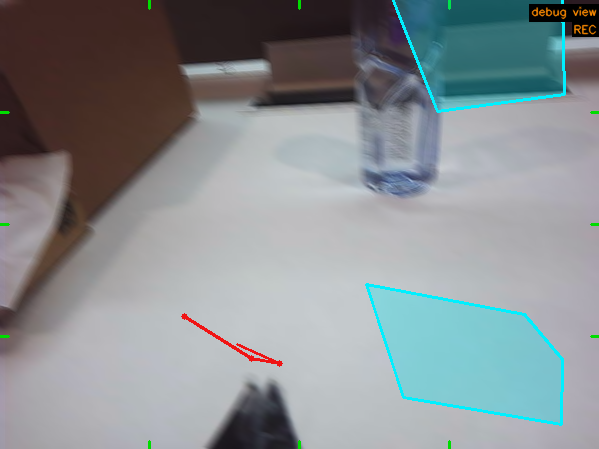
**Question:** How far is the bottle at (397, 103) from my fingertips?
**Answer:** 261 mm.

